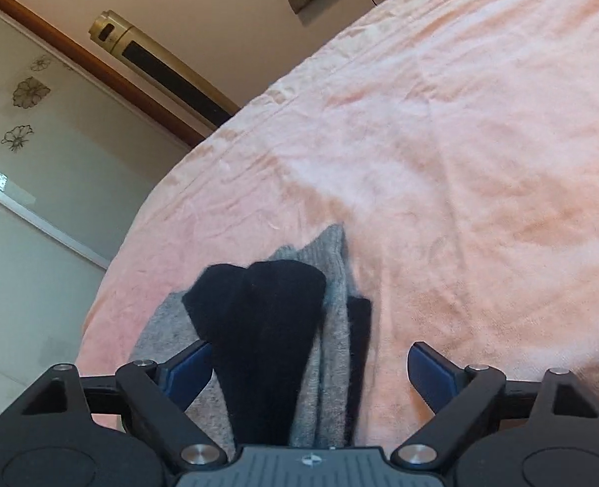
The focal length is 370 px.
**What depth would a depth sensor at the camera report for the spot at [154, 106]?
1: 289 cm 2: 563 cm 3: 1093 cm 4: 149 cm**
4

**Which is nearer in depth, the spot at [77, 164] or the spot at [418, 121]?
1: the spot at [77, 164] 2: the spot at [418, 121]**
2

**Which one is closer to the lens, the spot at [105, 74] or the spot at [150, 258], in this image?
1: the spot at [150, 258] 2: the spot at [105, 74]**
1

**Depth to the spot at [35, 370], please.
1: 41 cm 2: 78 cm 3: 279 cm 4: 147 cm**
2

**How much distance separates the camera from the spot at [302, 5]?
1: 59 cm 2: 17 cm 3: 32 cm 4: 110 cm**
4

